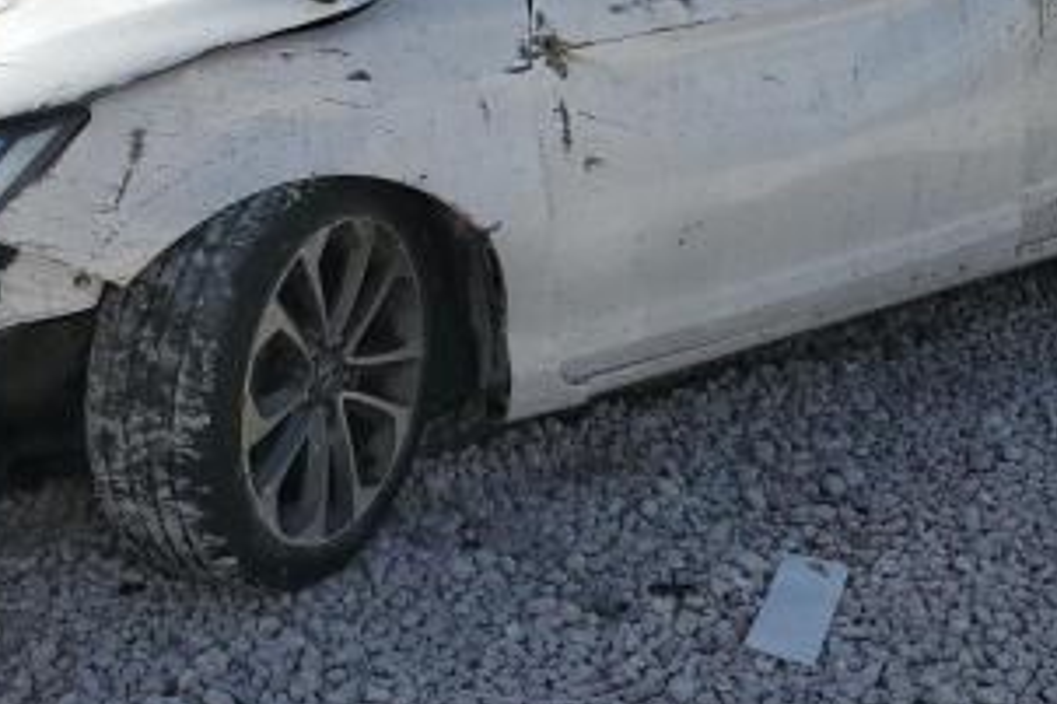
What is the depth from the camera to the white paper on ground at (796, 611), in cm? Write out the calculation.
Opposite edges: (814, 557), (776, 661)
Actual span parallel to the image plane: about 19.3 cm
Span in pixels = sqrt((814 - 776)^2 + (661 - 557)^2) = 111 px
Focal length: about 1740 px
Depth = focal length * actual span / span in pixels = 1740 * 19.3 / 111 = 302.5 cm
